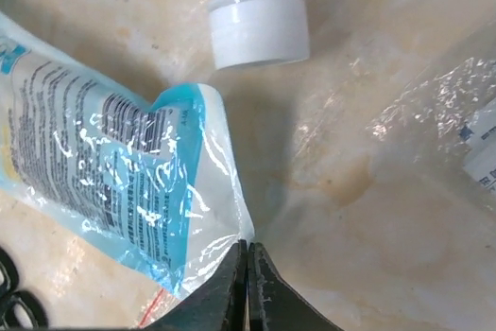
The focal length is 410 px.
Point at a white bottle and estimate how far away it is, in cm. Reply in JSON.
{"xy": [257, 6], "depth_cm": 10.7}
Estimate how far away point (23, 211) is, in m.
0.215
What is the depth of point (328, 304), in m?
0.162
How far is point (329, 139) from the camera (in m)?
0.145
